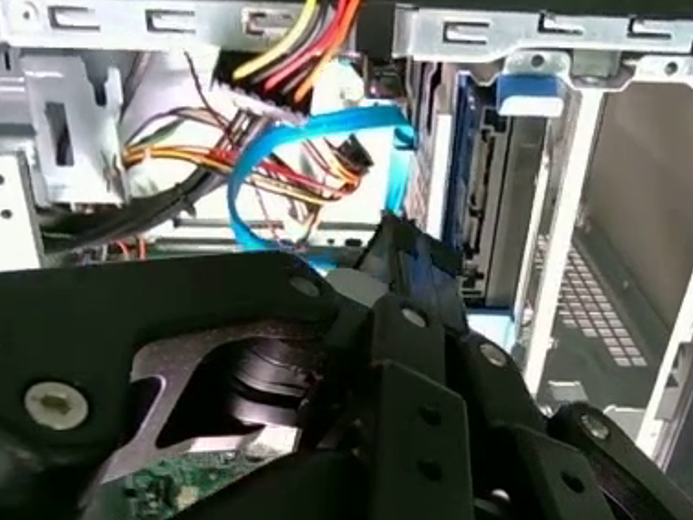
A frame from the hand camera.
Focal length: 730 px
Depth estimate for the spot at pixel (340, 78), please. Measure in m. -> 0.347m
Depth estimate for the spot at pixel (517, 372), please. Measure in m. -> 0.130m
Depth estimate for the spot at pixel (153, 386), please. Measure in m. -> 0.096m
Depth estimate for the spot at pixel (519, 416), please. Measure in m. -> 0.113m
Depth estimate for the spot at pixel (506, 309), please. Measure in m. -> 0.234m
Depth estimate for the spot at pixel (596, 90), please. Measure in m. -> 0.198m
